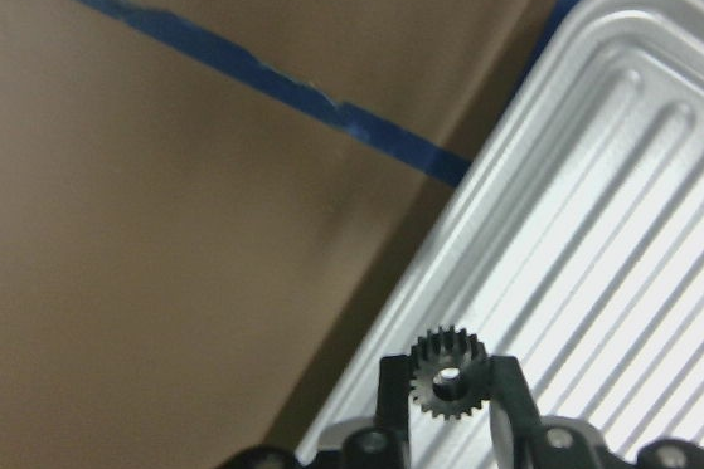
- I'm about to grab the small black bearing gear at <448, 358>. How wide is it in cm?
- 1.9cm
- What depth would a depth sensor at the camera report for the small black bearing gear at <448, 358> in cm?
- 14.6cm
